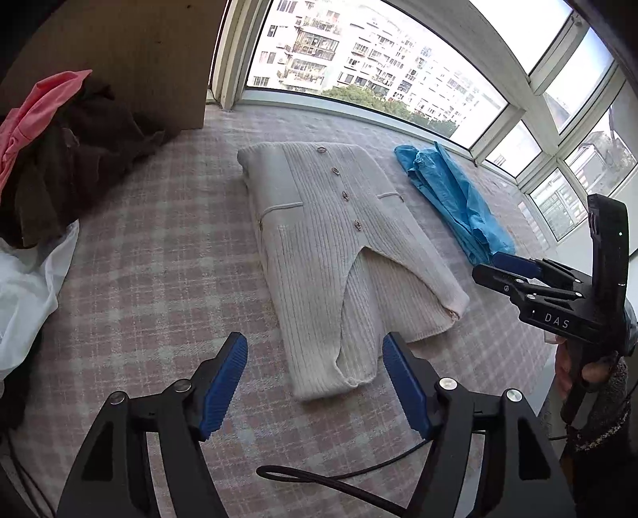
Question: how far away is the surface at (376,381) from the surface at (168,355)
Answer: ~18.4 centimeters

Question: Is the camera more than 10 centimeters away from the surface at (160,346)? (yes/no)
Answer: Yes

Question: is the surface at (201,233) behind the surface at (286,433) depth-wise
(yes/no)
Answer: Yes

Question: Give the depth of the surface at (373,456) relative to the camera.
Answer: ~16.9 centimeters

Question: What's the distance to the surface at (168,355) from the camera position?
Answer: ~16.5 centimeters

Question: If I'm looking through this camera, how far away is the surface at (444,102)?
Answer: ~51.2 centimeters

Question: What's the range from the camera to the surface at (376,381)?
Answer: ~20.6 centimeters

